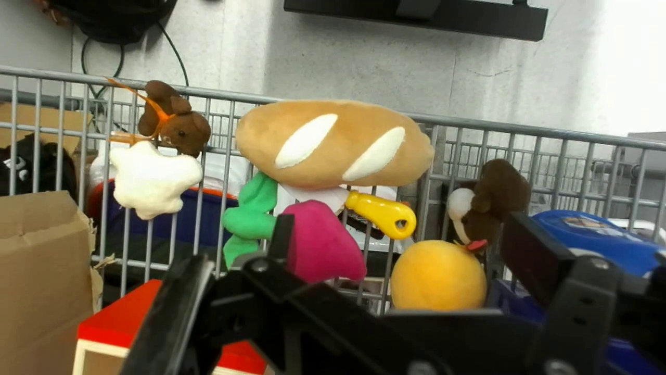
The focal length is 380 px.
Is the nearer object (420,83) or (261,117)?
(261,117)

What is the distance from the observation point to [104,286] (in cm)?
32.6

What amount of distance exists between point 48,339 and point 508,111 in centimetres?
103.3

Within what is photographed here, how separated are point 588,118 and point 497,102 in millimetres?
236

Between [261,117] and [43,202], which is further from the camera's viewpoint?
[43,202]

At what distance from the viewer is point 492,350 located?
0.085 meters

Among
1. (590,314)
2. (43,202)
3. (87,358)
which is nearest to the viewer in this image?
(590,314)

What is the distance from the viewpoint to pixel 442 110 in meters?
1.009

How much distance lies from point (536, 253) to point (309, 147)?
15.2cm

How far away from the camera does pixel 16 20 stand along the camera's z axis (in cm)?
82.7

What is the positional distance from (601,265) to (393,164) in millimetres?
151

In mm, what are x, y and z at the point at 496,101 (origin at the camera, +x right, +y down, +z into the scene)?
(430, -226, 1002)

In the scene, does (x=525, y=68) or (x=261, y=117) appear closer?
(x=261, y=117)

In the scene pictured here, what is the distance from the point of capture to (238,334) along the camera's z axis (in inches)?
4.53

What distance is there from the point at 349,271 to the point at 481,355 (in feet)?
0.642

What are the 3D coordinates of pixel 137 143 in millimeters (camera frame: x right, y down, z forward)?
(-147, -33, 288)

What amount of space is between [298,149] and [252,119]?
43mm

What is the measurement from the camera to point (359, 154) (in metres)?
0.248

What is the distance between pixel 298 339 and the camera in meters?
0.096

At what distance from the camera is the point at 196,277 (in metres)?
0.109

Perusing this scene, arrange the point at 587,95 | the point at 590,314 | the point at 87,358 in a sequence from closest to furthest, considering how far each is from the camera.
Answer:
the point at 590,314 → the point at 87,358 → the point at 587,95

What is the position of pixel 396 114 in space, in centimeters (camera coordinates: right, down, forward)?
(4.4, -5.0, 26.2)

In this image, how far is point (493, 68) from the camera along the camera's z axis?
0.994 metres
